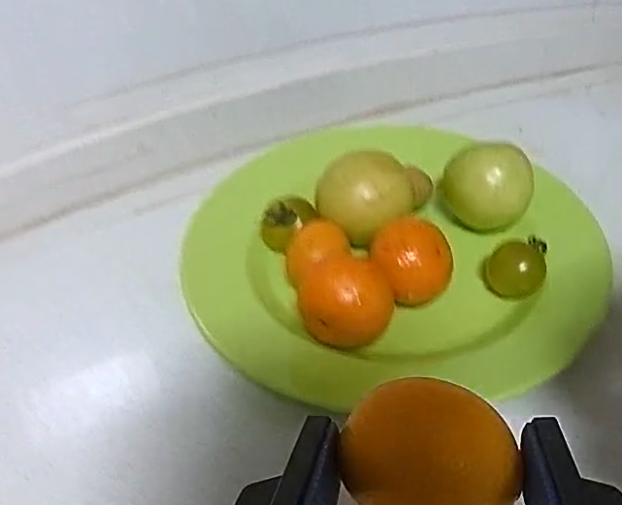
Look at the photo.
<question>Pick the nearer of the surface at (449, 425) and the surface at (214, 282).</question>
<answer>surface at (449, 425)</answer>
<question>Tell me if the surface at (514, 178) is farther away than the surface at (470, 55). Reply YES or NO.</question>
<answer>NO</answer>
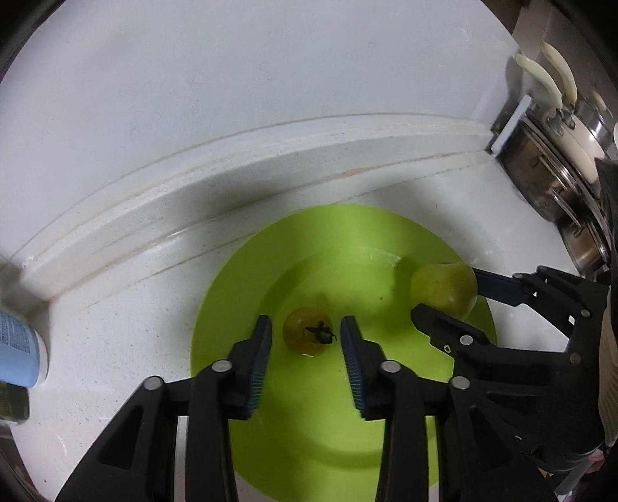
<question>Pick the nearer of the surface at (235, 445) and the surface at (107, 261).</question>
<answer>surface at (235, 445)</answer>
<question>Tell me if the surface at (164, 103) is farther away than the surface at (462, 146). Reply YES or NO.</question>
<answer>NO</answer>
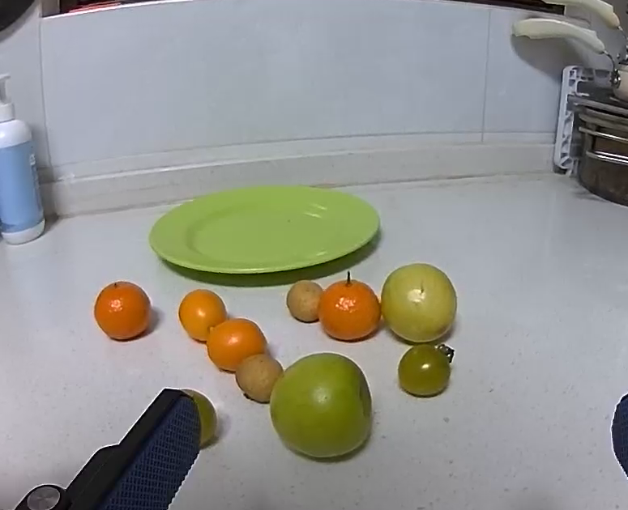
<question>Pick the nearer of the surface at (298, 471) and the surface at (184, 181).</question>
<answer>surface at (298, 471)</answer>
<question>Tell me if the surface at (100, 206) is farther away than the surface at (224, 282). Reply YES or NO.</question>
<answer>YES</answer>
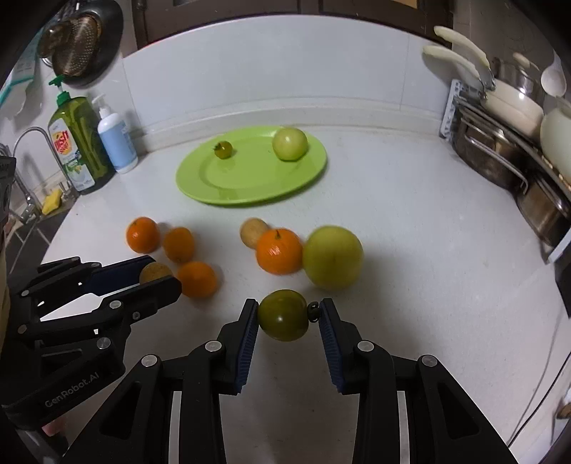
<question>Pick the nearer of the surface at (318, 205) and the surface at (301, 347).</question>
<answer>surface at (301, 347)</answer>
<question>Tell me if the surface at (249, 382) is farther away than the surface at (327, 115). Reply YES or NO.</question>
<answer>NO</answer>
